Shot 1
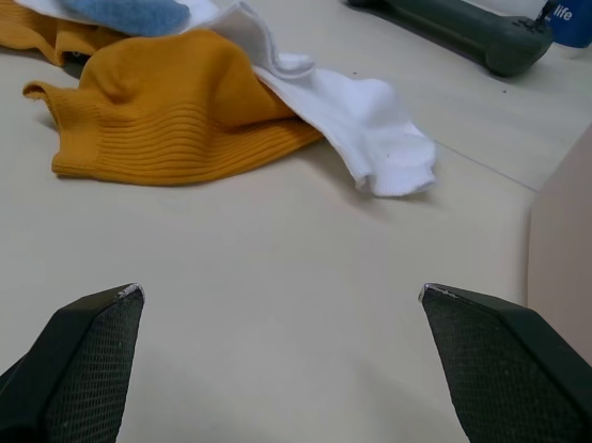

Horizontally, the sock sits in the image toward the left.
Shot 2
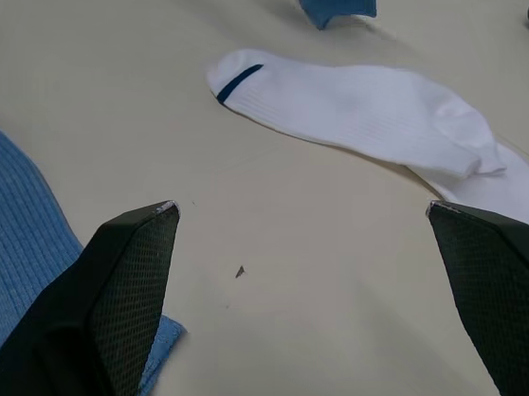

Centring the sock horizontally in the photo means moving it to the left.
